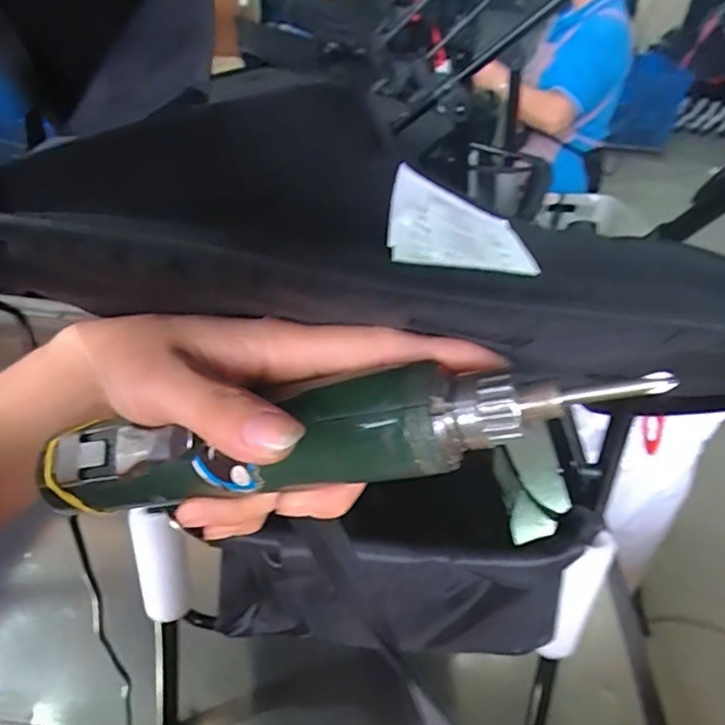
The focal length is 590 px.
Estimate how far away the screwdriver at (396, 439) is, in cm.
21.4
